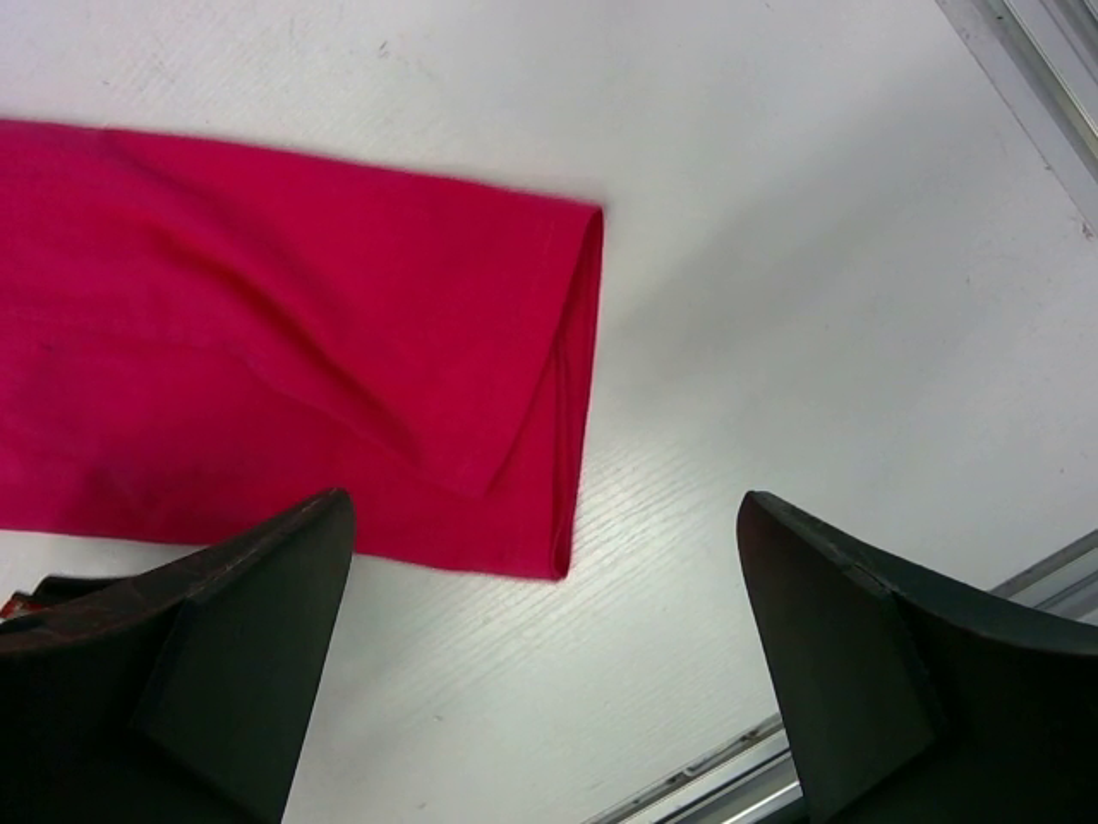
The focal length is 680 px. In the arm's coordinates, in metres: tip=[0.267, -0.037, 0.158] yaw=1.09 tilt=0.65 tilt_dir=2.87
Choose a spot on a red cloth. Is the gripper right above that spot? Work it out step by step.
Red cloth: pixel (246, 330)
Going straight down, the gripper lands at: (590, 371)
Gap right in the picture ≈ -0.160 m
Gap up in the picture ≈ 0.015 m
Picture right, in the arm's axes = (cos(yaw), sin(yaw)) = (cos(1.09), sin(1.09)) = (0.462, 0.887)
Picture up, in the arm's axes = (-sin(yaw), cos(yaw)) = (-0.887, 0.462)
Move = gap right * picture right + gap up * picture up = -0.160 * (0.462, 0.887) + 0.015 * (-0.887, 0.462) = (-0.087, -0.135) m
Target = tip + move = (0.267, -0.037) + (-0.087, -0.135) = (0.180, -0.172) m
Distance to move = sqrt((-0.087)^2 + (-0.135)^2) = 0.161 m
Lined up (within 0.02 m)? 0.161 >= 0.02, so no
